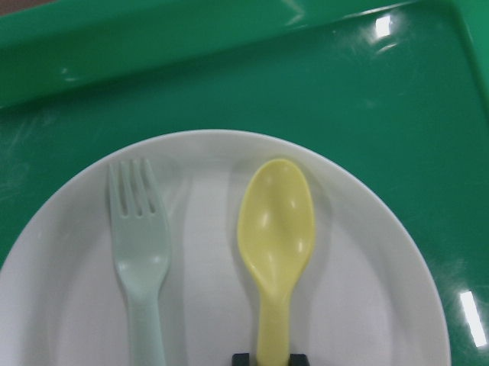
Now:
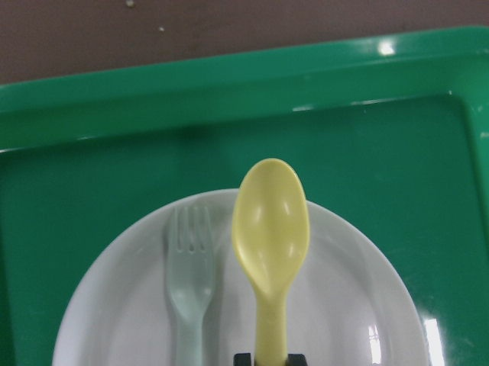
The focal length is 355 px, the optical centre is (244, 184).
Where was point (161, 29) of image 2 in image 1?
out of view
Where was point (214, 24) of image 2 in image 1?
out of view
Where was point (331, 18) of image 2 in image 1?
out of view
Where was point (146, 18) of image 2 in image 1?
out of view
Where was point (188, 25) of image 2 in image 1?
out of view
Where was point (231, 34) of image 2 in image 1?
out of view
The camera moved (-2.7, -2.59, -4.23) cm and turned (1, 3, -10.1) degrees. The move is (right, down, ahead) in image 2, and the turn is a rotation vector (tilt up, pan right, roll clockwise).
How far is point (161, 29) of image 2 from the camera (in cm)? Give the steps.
Match in image 1: out of view, so can't triangulate
Estimated depth ≈ 21.2 cm
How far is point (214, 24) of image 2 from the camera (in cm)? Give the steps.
Match in image 1: out of view, so can't triangulate
Estimated depth ≈ 21.4 cm
